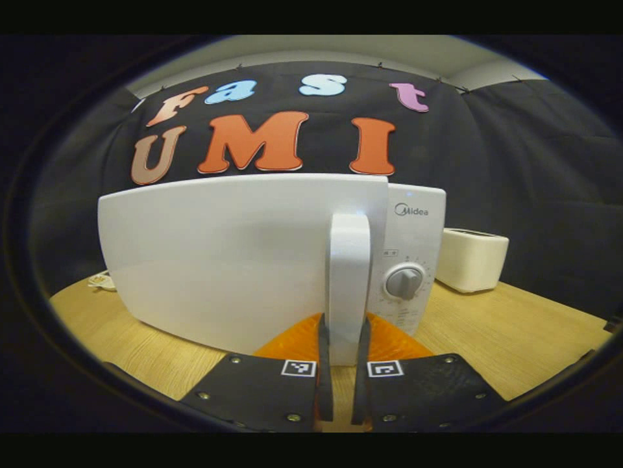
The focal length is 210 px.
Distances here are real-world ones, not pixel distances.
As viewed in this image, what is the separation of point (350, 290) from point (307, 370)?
0.050 metres

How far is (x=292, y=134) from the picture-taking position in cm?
63.4

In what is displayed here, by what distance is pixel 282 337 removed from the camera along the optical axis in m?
0.100

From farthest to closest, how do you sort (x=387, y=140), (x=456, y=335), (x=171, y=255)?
1. (x=387, y=140)
2. (x=456, y=335)
3. (x=171, y=255)

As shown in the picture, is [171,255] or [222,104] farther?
[222,104]

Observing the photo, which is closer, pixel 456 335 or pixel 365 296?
pixel 365 296

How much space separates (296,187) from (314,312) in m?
0.095

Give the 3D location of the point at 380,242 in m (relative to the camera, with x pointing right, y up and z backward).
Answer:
(0.041, -0.006, -0.119)

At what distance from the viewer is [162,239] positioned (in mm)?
134

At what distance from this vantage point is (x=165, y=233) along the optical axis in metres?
0.132

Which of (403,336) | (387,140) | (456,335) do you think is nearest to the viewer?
(403,336)

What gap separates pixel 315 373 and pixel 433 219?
0.161m

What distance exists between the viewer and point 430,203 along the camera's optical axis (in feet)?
0.507

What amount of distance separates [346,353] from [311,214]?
0.103m

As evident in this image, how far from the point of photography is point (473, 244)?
27.3 centimetres

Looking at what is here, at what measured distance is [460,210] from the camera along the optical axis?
521 millimetres

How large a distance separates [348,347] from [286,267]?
2.79 inches

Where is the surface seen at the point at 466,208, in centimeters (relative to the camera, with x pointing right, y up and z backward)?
(48.4, 9.6, -51.6)

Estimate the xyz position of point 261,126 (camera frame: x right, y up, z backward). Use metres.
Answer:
(-0.197, 0.445, -0.655)

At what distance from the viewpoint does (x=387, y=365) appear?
63 mm

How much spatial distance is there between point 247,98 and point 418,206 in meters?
0.870

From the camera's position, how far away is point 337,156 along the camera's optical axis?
592 mm

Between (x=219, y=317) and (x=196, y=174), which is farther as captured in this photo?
(x=196, y=174)
